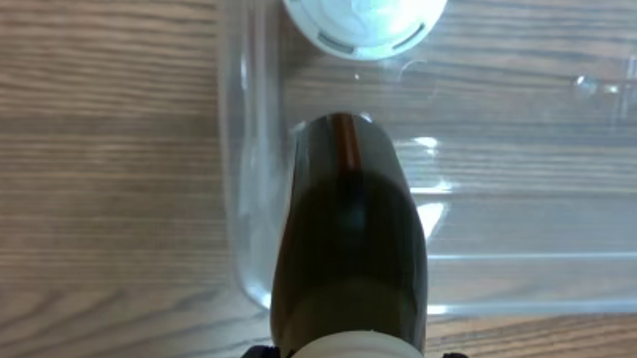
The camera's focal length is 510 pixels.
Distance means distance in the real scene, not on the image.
**Question:** Say how far point (476, 281) is from point (317, 63).
**Answer:** ~14.5cm

**Question:** What's the z-distance of point (234, 313) from the camera?
**Answer:** ~27.8cm

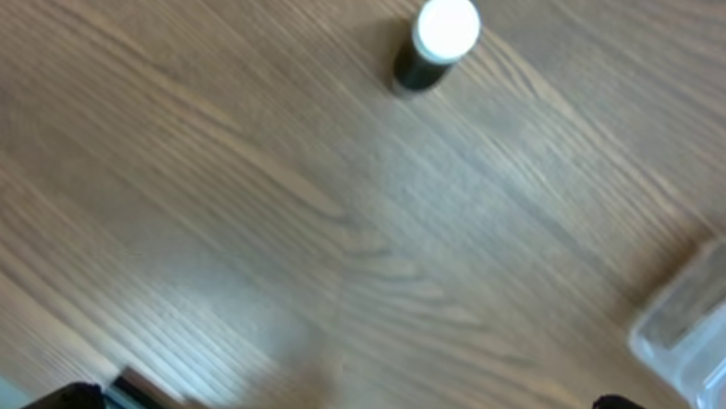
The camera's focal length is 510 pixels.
**Question:** Say how far point (404, 43) is from point (32, 253).
**Answer:** ~30.7cm

**Question:** What's the z-distance of point (404, 43) from the camera?
**Answer:** ~35.3cm

